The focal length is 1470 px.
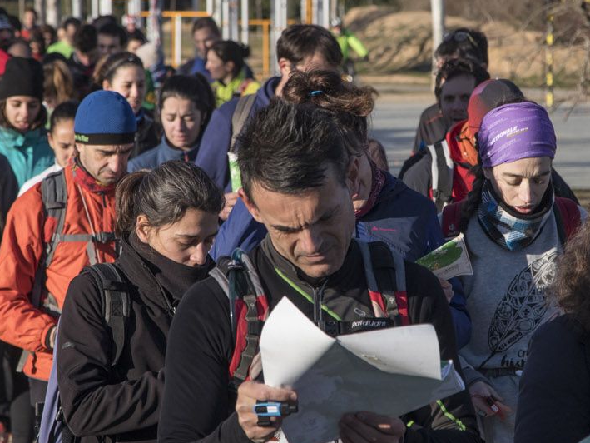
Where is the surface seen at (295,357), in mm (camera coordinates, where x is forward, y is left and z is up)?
(2640, -2, -243)

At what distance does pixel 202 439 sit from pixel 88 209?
2686mm

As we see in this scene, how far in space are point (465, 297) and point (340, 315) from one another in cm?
137

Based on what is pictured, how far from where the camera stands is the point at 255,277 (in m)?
3.09

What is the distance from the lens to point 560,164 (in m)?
19.9

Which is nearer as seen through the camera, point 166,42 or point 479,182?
point 479,182

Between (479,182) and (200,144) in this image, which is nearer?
(479,182)

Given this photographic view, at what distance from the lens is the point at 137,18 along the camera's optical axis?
30470 millimetres

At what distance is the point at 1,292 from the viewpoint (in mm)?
5610

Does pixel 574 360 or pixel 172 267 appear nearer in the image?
pixel 574 360

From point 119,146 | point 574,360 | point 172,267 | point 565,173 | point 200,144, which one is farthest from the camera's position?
point 565,173

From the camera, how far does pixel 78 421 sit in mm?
3991

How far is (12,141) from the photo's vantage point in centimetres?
784

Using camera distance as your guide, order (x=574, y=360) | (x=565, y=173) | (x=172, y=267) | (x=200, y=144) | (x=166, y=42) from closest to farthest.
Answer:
(x=574, y=360)
(x=172, y=267)
(x=200, y=144)
(x=565, y=173)
(x=166, y=42)

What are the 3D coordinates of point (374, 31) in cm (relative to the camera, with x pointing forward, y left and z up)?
(5072, -277, 660)

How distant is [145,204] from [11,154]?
3828 mm

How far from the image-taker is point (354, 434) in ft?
9.13

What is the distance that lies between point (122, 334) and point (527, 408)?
4.65 feet

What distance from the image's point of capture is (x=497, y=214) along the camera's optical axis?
4.41 meters

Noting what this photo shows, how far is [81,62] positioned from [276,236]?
10.6 metres

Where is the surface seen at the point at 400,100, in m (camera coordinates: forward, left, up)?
(34.99, -2.53, 2.90)

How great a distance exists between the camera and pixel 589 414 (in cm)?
298

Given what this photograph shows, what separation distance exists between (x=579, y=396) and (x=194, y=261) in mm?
1529
